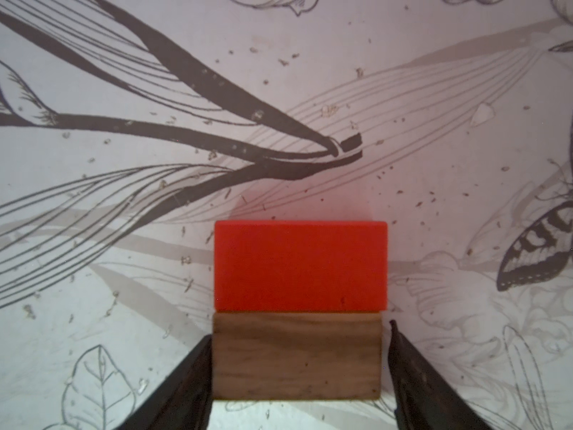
the red block at pixel (288, 266) relative offset (hand frame) ... 0.6 cm to the left, then 3.4 cm up, then 0.4 cm forward
fingertip-to-plain-wood block at pixel (280, 356) distance ... 1.5 cm
